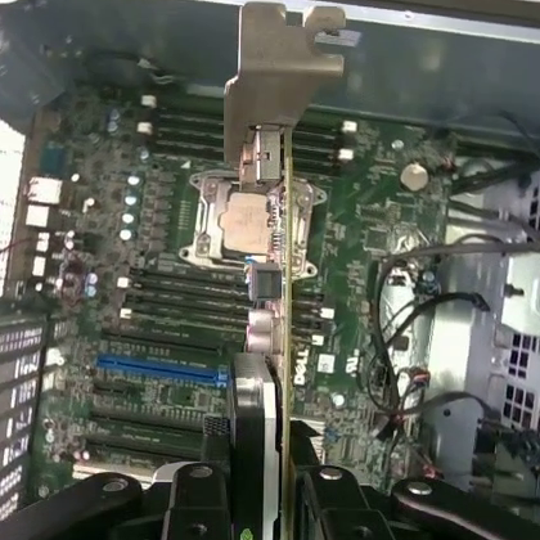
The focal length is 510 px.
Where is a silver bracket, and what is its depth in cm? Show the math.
Location: (280, 73)
Edges: (278, 181), (287, 24)
Size in the image = √((287 - 278)² + (181 - 24)²) = 157 px
Physical size ≈ 3.7 cm
Depth = focal length · physical size / size in the image = 510 · 3.7 / 157 = 12.0 cm
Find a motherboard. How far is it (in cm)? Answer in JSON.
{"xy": [147, 279], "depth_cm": 37.8}
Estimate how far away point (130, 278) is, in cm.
36.6
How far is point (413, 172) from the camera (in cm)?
37.2
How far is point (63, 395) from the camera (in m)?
0.383
